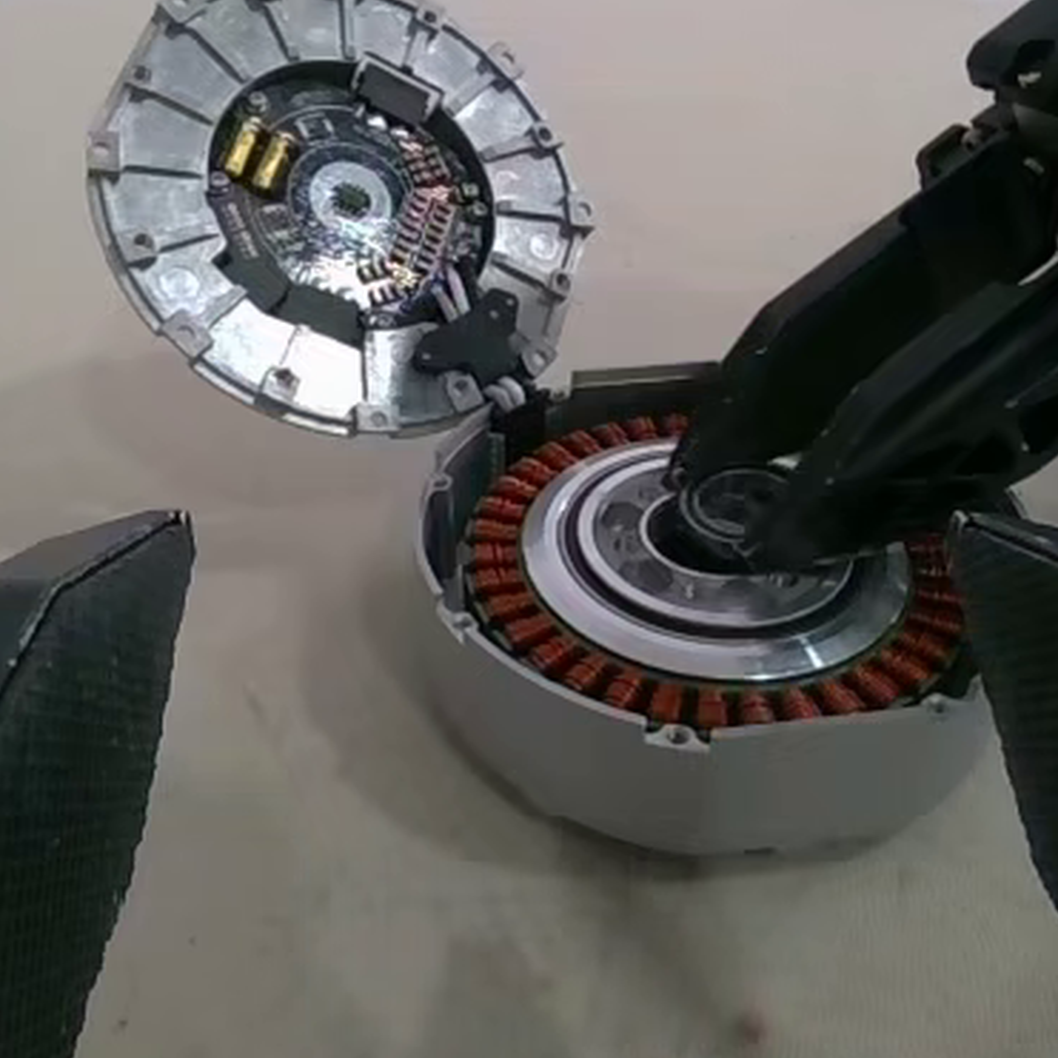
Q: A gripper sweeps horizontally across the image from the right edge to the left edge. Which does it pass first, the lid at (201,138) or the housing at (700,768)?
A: The housing.
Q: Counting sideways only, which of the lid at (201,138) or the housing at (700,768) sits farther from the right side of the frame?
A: The lid.
